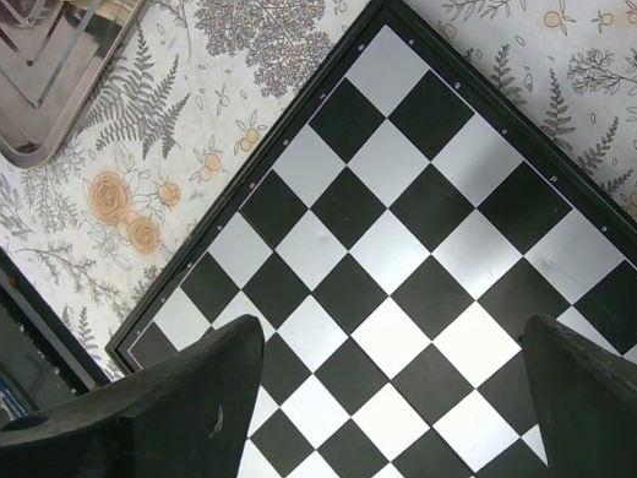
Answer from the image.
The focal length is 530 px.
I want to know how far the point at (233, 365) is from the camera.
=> The depth is 124 mm.
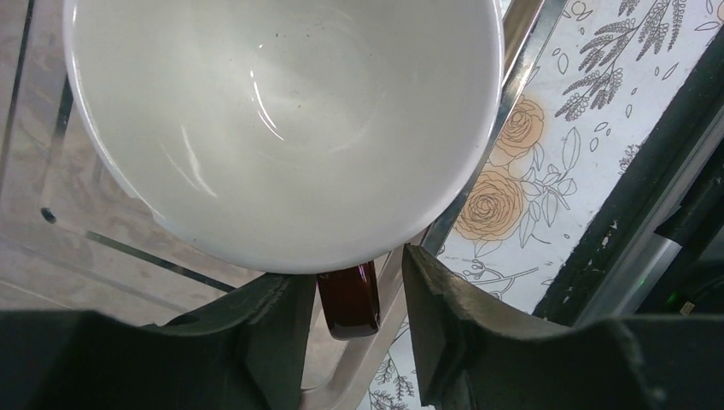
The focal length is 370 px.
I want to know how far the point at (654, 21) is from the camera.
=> The depth is 165 mm.
